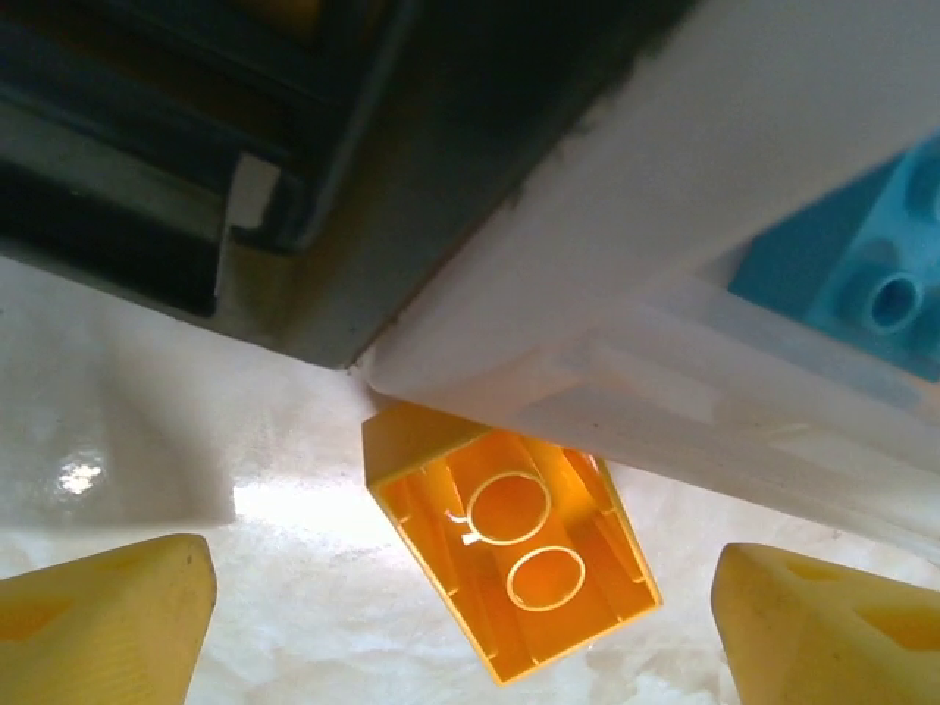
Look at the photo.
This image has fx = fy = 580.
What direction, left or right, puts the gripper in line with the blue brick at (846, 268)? right
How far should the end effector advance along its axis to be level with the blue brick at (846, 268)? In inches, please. 0.5in
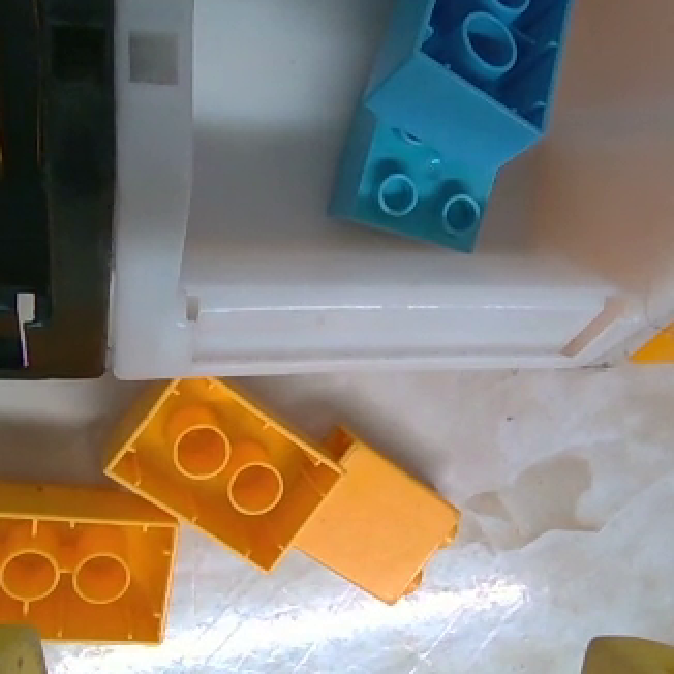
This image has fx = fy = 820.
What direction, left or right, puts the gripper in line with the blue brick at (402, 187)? right
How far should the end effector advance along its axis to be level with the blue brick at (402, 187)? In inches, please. 4.4in
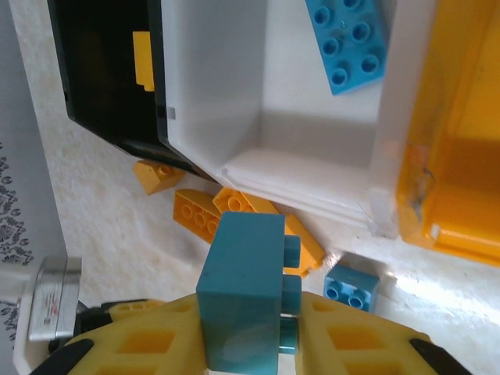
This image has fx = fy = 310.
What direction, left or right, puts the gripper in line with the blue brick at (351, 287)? right
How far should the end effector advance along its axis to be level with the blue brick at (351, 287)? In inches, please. 3.3in
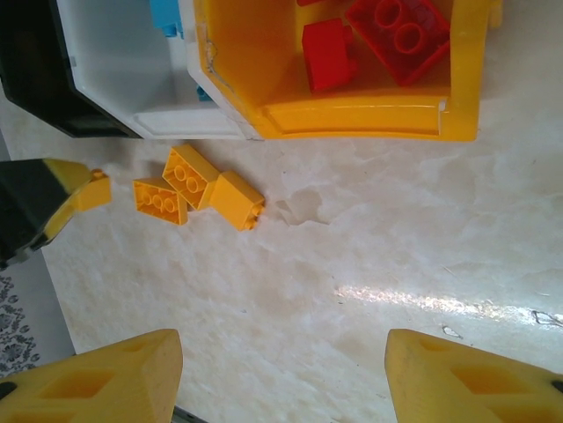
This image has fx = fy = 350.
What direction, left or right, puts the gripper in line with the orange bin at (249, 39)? left
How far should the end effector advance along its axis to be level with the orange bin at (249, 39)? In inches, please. 5.2in
